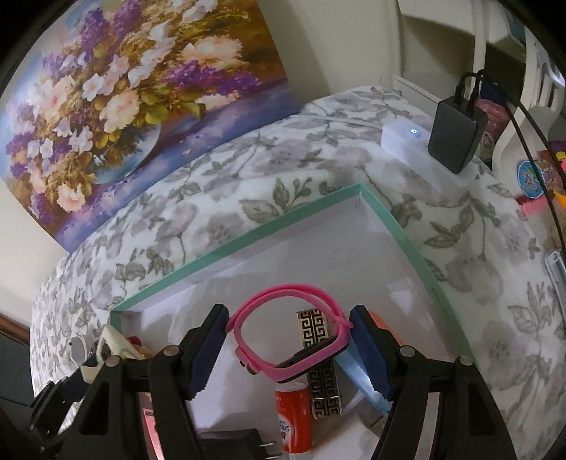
1. hey which is further back, the red-capped tube at x=294, y=414 or the pink watch at x=294, y=340
Return JSON.
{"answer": "pink watch"}
2. hey which is further back, the black charger at x=453, y=134 or the spot at x=125, y=234
Return JSON.
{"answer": "spot at x=125, y=234"}
3. hey which is further back, the spot at x=241, y=392 or the spot at x=353, y=106
Return JSON.
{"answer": "spot at x=353, y=106"}
4. hey which is further back, the spot at x=384, y=127 or the spot at x=458, y=242
Return JSON.
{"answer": "spot at x=384, y=127"}
